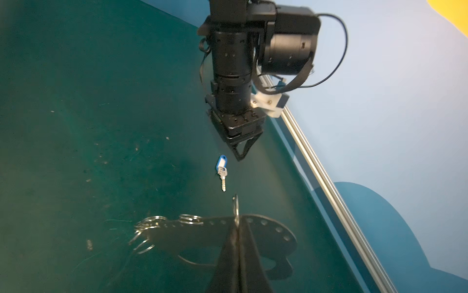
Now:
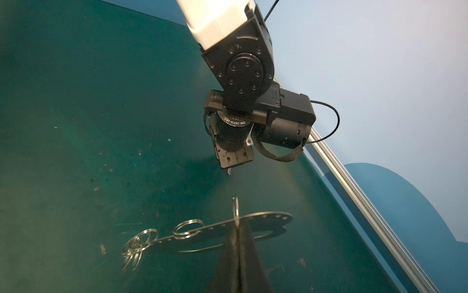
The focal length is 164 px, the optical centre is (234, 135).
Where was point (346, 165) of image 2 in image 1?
[334, 183]
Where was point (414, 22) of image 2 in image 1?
[411, 57]
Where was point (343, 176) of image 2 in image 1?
[331, 193]
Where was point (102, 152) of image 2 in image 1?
[98, 143]
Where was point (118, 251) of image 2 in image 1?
[105, 248]
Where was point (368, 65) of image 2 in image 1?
[366, 90]
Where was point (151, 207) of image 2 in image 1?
[142, 205]
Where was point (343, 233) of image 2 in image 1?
[326, 249]
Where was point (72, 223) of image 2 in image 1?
[59, 214]
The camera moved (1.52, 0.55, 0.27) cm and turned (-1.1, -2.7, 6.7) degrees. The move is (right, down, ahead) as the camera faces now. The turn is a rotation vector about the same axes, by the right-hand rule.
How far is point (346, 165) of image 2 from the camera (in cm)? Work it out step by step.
Match in image 1: (334, 183)
Lens distortion: small
Corrected for the turn = (334, 183) rotated by (1.1, 2.7, -6.7) degrees = (349, 168)
Disparity in x = 349 - 346 = 3 px, too small to triangulate
Depth: about 53.3 cm
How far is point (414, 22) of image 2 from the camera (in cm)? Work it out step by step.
Match in image 1: (411, 57)
Lens distortion: small, but non-square pixels can throw off triangulation
Depth: about 39.0 cm
